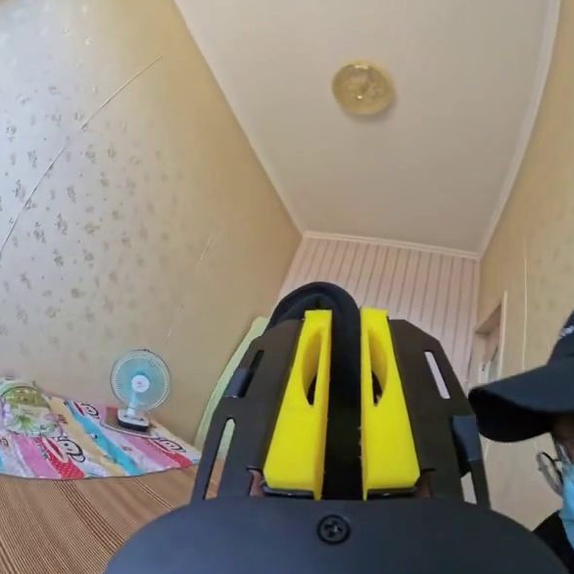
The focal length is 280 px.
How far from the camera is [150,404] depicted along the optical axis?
1.991m

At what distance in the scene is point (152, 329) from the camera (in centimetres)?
240.6

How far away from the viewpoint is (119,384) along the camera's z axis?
1.912m

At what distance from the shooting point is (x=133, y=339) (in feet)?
7.380

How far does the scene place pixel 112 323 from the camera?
2076mm

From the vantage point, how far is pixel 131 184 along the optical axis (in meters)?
2.128
